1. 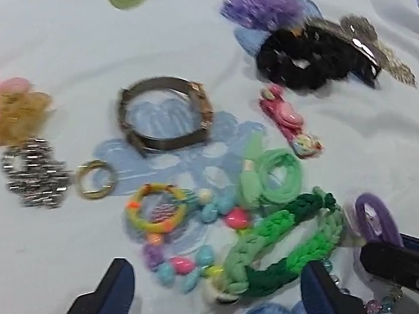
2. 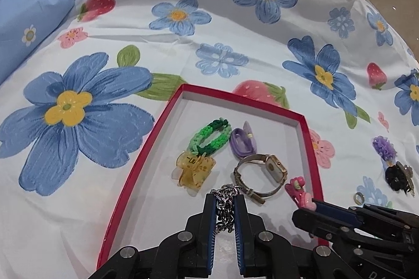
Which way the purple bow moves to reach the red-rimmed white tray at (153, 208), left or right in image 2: left.
